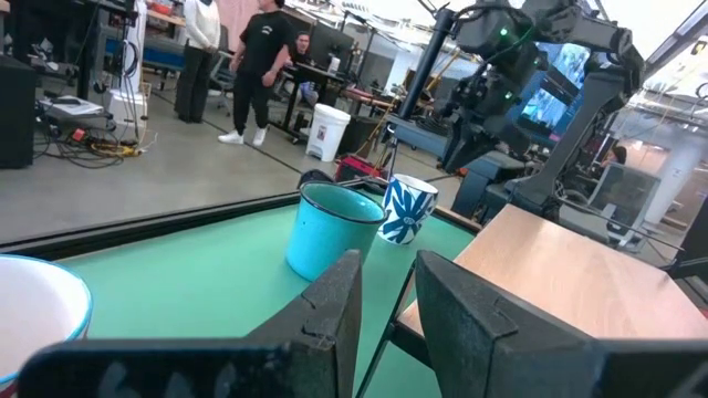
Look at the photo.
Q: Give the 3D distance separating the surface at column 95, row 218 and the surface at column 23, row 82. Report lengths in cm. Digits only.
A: 78.7
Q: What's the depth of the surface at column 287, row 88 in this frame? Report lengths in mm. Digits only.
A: 4497
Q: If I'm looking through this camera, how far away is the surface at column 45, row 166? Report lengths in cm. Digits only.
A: 203.6
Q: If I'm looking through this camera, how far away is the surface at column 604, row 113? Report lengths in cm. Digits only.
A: 63.8
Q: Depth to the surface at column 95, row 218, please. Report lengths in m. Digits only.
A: 1.739
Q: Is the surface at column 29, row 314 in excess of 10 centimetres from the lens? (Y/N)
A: Y.
